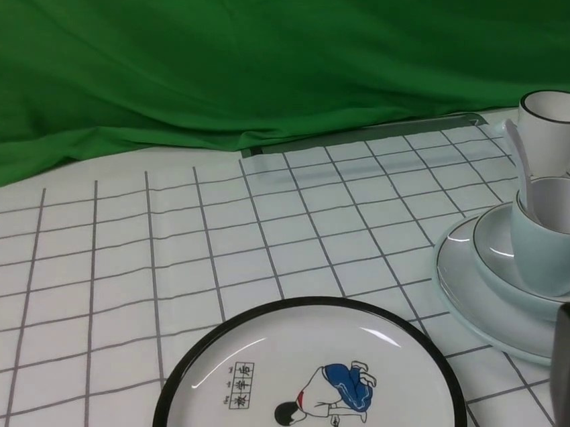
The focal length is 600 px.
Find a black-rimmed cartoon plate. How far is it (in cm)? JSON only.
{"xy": [315, 360], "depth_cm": 42.2}
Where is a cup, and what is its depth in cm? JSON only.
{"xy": [556, 245], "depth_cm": 42.9}
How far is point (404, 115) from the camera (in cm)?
73.4
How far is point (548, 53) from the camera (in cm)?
76.7
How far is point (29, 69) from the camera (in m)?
0.602
